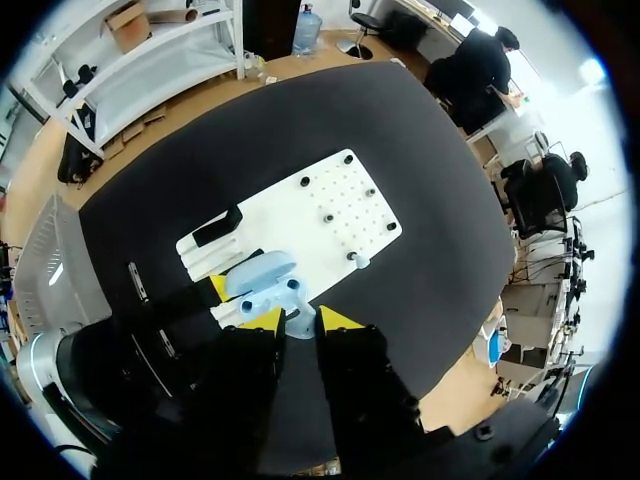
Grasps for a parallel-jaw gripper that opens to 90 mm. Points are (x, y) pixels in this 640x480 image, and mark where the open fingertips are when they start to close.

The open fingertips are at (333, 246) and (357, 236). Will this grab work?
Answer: No

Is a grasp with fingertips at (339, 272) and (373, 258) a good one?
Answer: Yes

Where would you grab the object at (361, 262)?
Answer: [[343, 263], [366, 256]]

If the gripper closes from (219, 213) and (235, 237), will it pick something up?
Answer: Yes

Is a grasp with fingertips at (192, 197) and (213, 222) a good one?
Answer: No

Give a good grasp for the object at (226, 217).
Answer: [[212, 215], [228, 243]]

